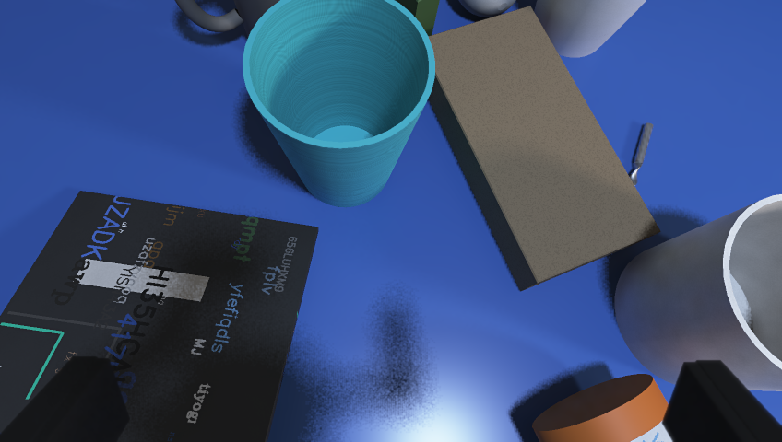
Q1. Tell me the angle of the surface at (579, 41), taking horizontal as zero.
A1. Approximately 83°

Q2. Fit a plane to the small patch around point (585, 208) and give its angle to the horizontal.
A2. Approximately 0°

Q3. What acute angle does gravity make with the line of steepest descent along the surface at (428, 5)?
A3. Approximately 0°

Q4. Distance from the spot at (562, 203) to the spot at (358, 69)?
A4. Approximately 14.6 centimetres

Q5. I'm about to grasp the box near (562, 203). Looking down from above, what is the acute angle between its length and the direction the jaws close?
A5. Approximately 68°

